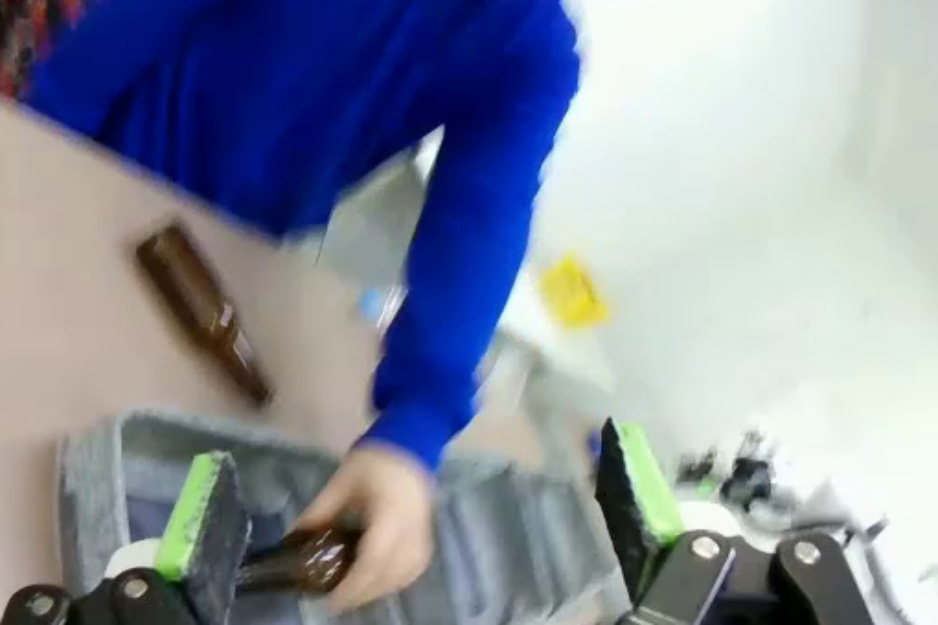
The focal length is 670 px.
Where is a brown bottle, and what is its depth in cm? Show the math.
Position in the image: (179, 272)
Endpoints: (154, 236), (265, 400)
Span in the image = √((265 - 154)² + (400 - 236)²) = 198 px
Physical span ≈ 19.0 cm
Depth = focal length · physical span / span in the image = 670 · 19.0 / 198 = 64.3 cm
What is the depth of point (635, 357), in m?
3.64
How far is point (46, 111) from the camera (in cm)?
65.1
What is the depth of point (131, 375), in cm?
53.7
